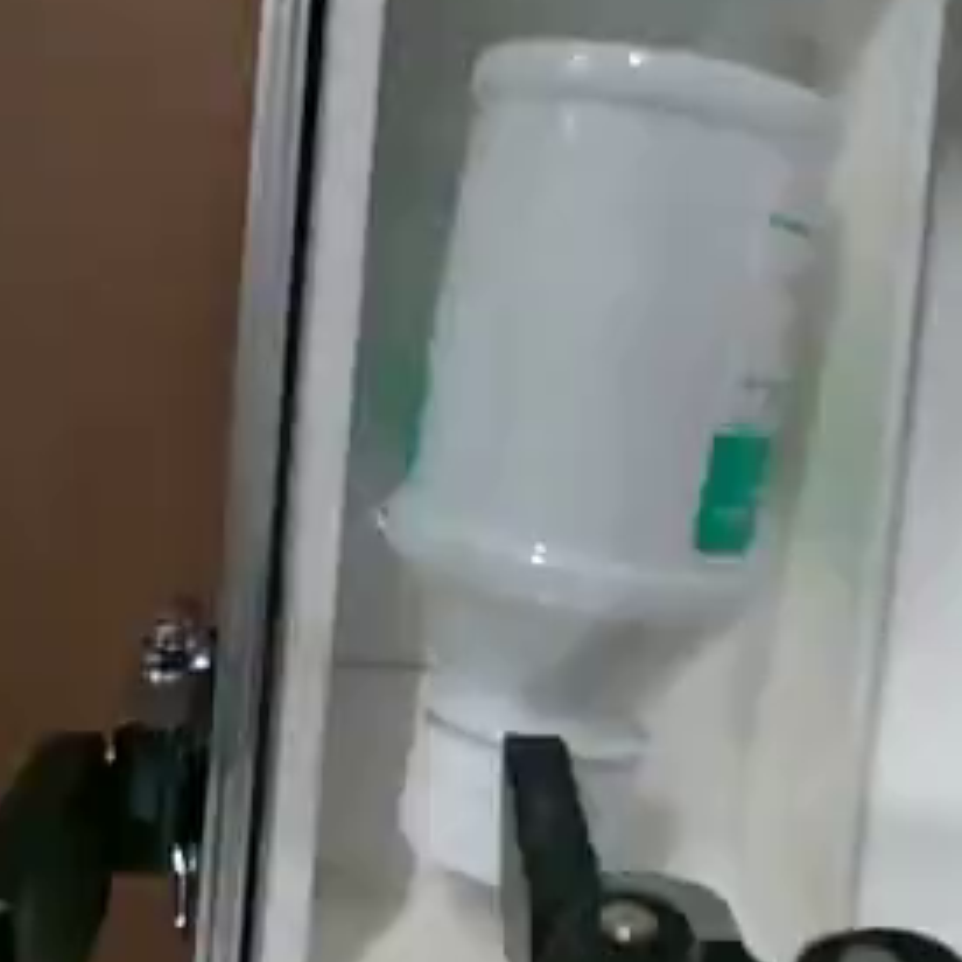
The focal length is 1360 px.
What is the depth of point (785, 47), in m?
0.187
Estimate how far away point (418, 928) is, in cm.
17.9
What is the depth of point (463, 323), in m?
0.156
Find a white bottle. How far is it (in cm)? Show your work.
Position in the image: (606, 355)
Edges: (418, 430), (766, 506)
Size in pixels = √((766 − 418)² + (506 − 430)²) = 356 px
Real size ≈ 4.3 cm
Distance from the camera = focal length × real size ÷ size in pixels = 1360 × 4.3 ÷ 356 = 16.4 cm
